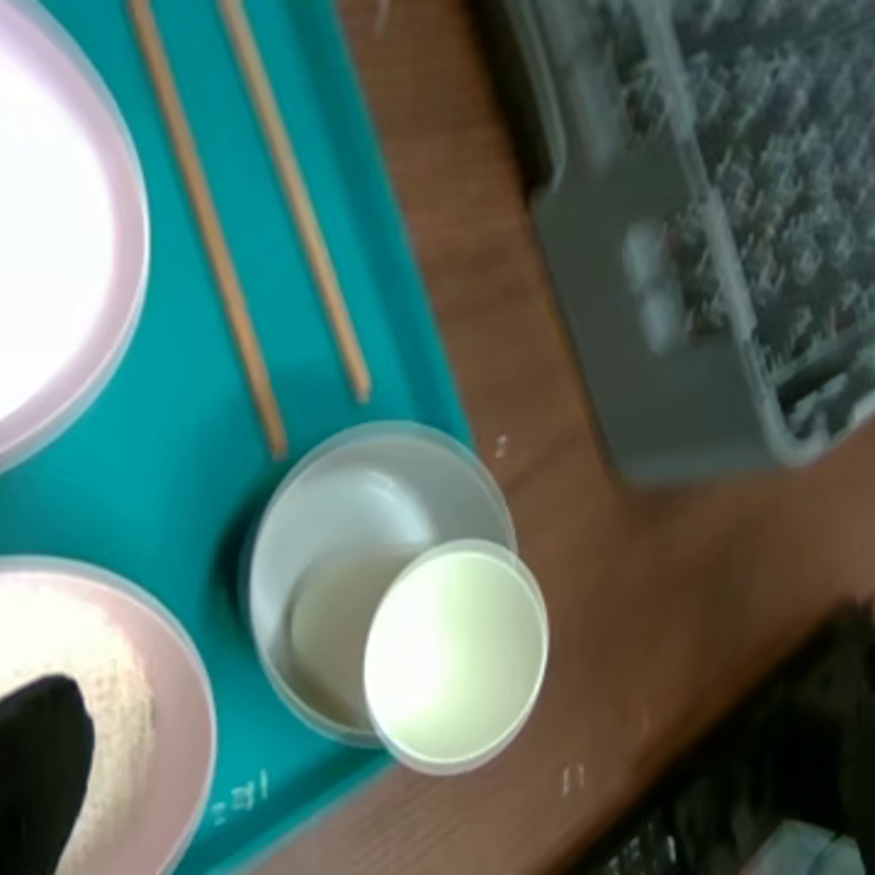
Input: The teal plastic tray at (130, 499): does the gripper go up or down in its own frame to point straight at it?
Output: down
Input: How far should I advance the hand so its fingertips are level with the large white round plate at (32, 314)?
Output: 19.7 centimetres
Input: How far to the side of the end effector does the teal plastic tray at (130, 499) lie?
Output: 12.7 centimetres to the left
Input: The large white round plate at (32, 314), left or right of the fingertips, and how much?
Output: 15.3 centimetres to the left
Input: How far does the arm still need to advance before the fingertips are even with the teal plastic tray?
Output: 18.5 centimetres
